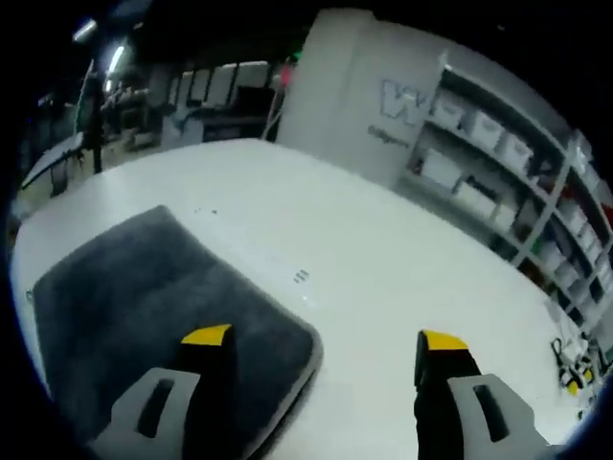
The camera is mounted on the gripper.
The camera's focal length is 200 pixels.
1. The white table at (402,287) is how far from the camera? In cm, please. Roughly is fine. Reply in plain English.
In camera coordinates, the white table at (402,287) has a depth of 30 centimetres.
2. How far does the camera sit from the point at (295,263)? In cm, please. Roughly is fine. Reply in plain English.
Seen from the camera, the point at (295,263) lies at a depth of 29 centimetres.
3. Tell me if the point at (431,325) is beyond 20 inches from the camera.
no
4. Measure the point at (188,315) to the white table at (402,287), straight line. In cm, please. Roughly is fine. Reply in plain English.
Going straight from the point at (188,315) to the white table at (402,287) covers 30 centimetres.
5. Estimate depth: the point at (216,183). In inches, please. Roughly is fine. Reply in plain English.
The z-distance from the camera to the point at (216,183) is 16 inches.
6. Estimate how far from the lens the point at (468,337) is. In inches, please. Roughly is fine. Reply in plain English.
The distance from the camera to the point at (468,337) is 9 inches.
